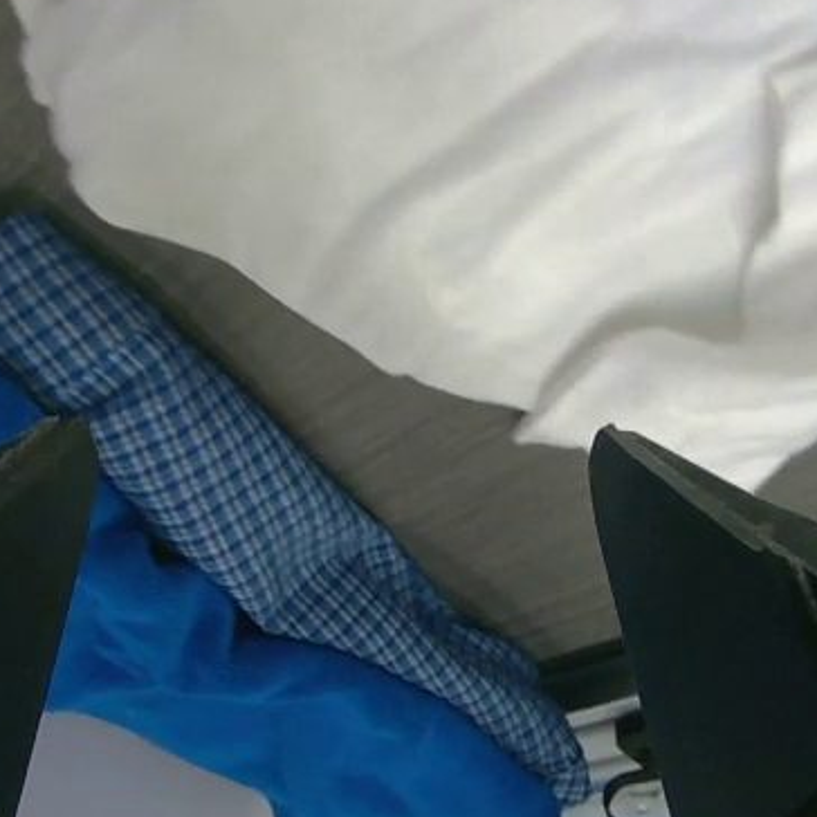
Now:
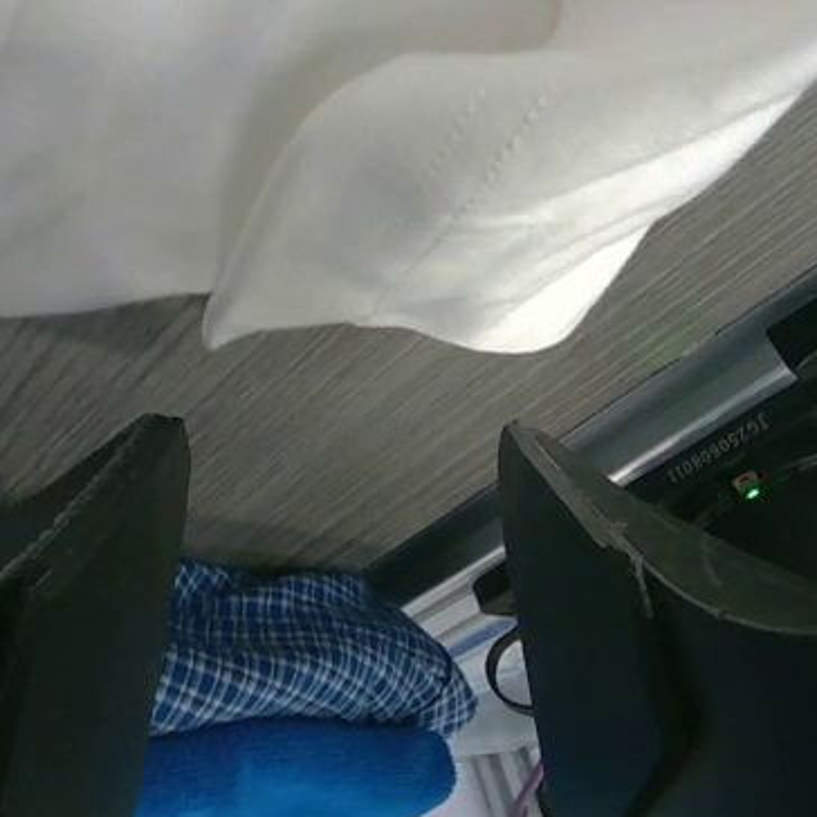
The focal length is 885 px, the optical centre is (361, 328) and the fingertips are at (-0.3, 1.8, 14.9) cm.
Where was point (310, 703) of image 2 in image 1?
[481, 713]
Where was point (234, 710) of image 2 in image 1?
[438, 683]
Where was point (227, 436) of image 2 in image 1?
[495, 509]
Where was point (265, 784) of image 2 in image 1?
[439, 745]
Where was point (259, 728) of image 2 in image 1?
[445, 707]
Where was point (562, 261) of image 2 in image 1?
[718, 454]
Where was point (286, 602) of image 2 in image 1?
[485, 647]
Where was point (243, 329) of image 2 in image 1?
[536, 436]
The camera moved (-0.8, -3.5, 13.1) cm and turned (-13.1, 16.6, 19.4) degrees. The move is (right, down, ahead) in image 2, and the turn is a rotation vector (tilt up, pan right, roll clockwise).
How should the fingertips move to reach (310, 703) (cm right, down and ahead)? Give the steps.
Same point in image 1: (481, 713)
Lens distortion: small
With the camera's turn undone = (481, 713) rotated by (13.1, -16.6, -19.4) degrees = (307, 475)
Shift in y = 475 - 703 = -228 px
Pixels from centre = 475 - 328 = 147 px
Depth = (focal length * move down - pixels from centre * move ahead) / shift = (885 * (-3.5) - 147 * 13.1) / (-228) = (-3097.5 - 1925.7) / (-228) = -5023.2 / (-228) = 22.0 cm
Right of the camera = (x - centre x) * depth / focal length = (310 - 361) * 22.0 / 885 = -1.3 cm
Down from the camera = (y - centre y) * depth / focal length = (703 - 328) * 22.0 / 885 = 9.3 cm
Offset = (right, down, depth) - fingertips = (-1.3, 9.3, 22.0) - (-0.3, 1.8, 14.9) = (-1.0, 7.5, 7.1) cm
Is that point where the fingertips would close? no
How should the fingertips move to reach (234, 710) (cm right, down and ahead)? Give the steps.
Same point in image 1: (438, 683)
Lens distortion: small
With the camera's turn undone = (438, 683) rotated by (13.1, -16.6, -19.4) degrees = (261, 467)
Shift in y = 467 - 710 = -243 px
Pixels from centre = 467 - 328 = 139 px
Depth = (focal length * move down - pixels from centre * move ahead) / shift = (885 * (-3.5) - 139 * 13.1) / (-243) = (-3097.5 - 1820.9) / (-243) = -4918.4 / (-243) = 20.2 cm
Right of the camera = (x - centre x) * depth / focal length = (234 - 361) * 20.2 / 885 = -2.9 cm
Down from the camera = (y - centre y) * depth / focal length = (710 - 328) * 20.2 / 885 = 8.7 cm
Offset = (right, down, depth) - fingertips = (-2.9, 8.7, 20.2) - (-0.3, 1.8, 14.9) = (-2.6, 6.9, 5.3) cm
Is that point where the fingertips would close? no
